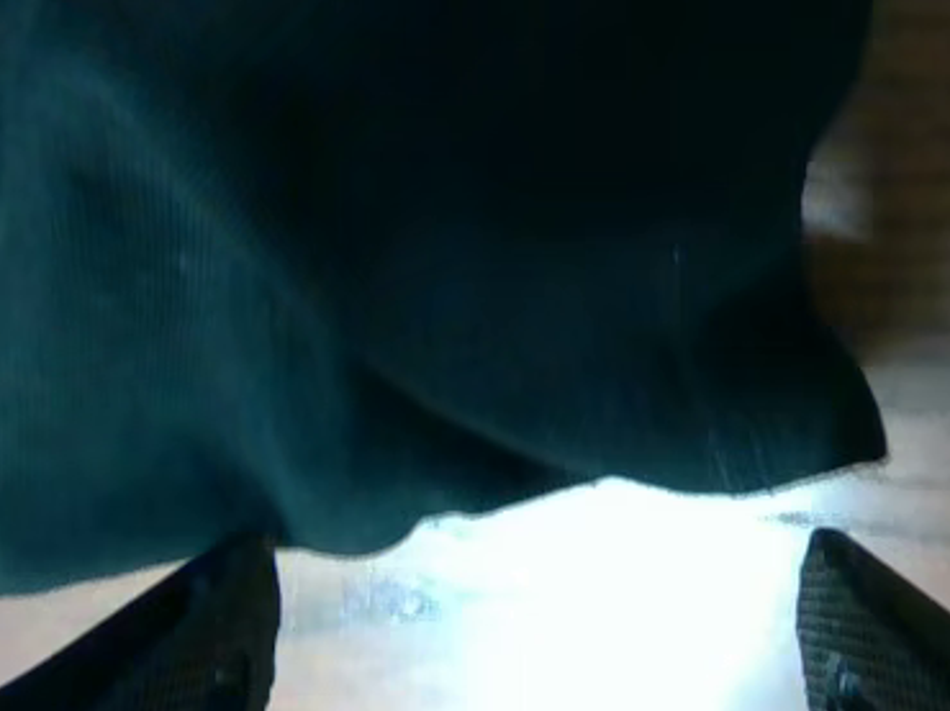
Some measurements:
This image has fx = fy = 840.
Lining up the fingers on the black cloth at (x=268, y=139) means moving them 0.029 m to the left and 0.048 m up.
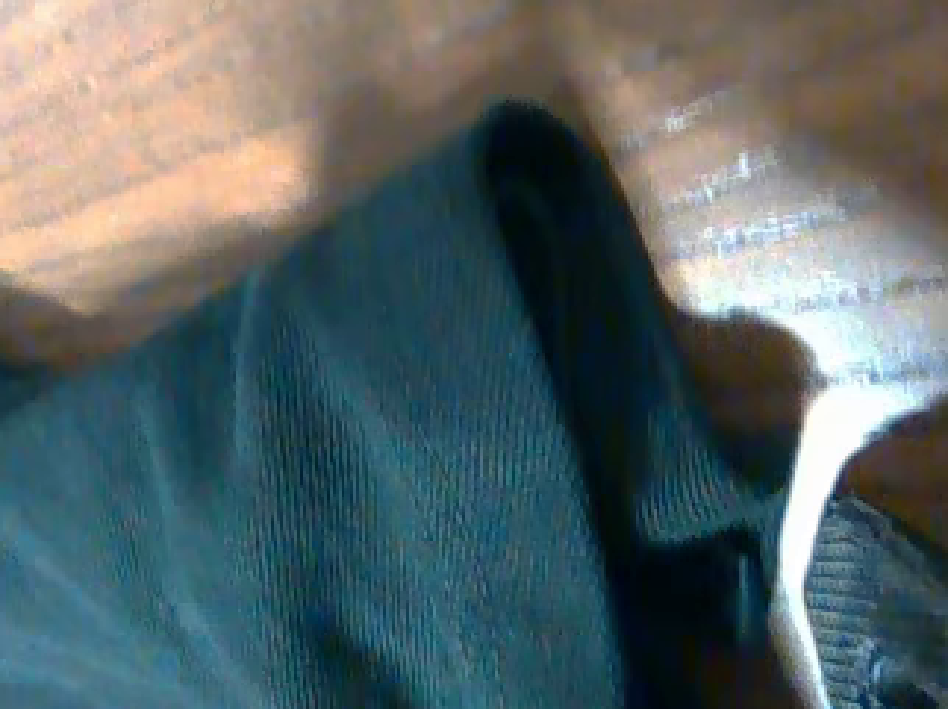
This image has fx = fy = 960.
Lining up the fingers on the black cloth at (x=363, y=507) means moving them 0.004 m to the left and 0.001 m up.
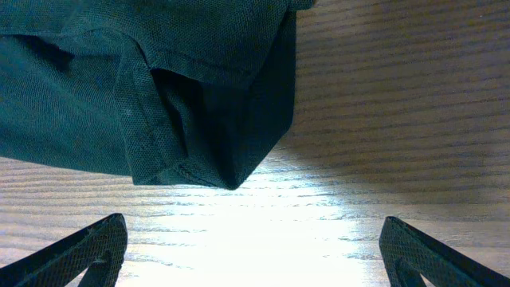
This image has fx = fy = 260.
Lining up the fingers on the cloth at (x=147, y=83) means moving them 0.046 m to the left and 0.048 m up.
